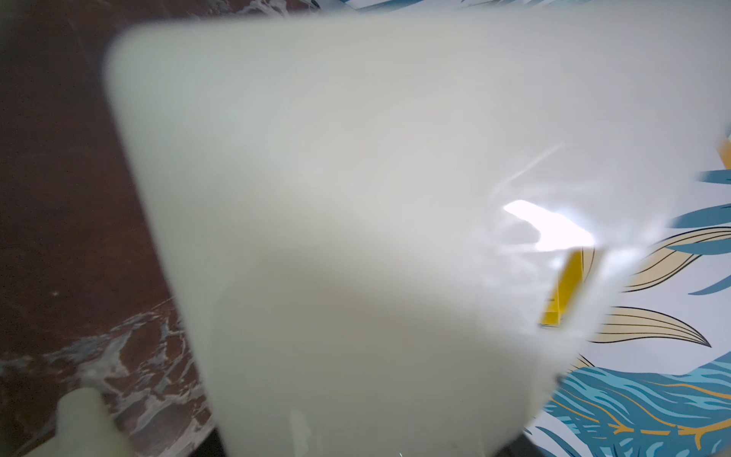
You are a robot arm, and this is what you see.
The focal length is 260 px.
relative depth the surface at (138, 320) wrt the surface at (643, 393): -31.6 centimetres
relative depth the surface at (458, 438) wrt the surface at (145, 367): -6.9 centimetres
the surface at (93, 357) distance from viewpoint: 11.8 centimetres
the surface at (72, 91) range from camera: 11.6 centimetres
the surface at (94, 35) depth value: 12.1 centimetres
